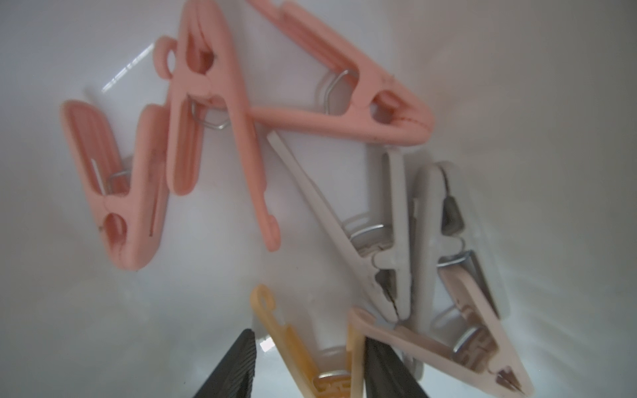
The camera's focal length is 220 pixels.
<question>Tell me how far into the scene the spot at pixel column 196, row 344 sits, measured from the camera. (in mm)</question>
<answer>104</answer>
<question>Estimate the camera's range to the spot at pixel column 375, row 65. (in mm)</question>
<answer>66</answer>
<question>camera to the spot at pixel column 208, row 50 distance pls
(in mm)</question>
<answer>72</answer>
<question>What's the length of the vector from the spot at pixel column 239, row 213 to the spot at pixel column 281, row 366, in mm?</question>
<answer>67</answer>
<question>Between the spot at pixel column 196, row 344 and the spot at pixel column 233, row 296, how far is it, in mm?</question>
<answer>30</answer>
